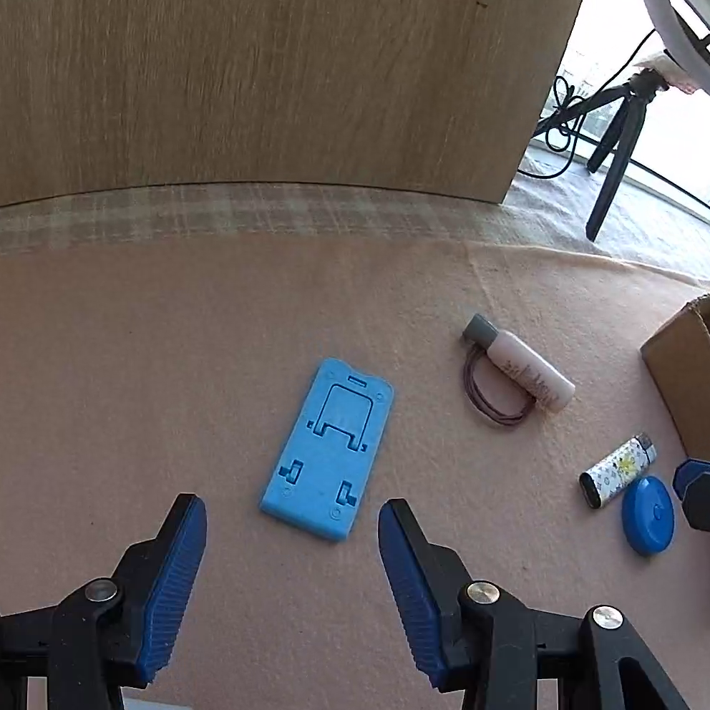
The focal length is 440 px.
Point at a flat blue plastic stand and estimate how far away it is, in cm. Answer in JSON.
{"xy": [330, 449], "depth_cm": 18.0}
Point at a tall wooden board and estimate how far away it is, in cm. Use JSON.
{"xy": [162, 46], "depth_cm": 16.9}
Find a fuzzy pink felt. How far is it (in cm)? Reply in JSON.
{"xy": [3, 439], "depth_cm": 15.9}
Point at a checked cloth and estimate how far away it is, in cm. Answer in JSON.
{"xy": [175, 217], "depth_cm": 23.3}
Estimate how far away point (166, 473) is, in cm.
16.9
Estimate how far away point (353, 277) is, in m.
0.23
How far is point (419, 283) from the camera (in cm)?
24.3
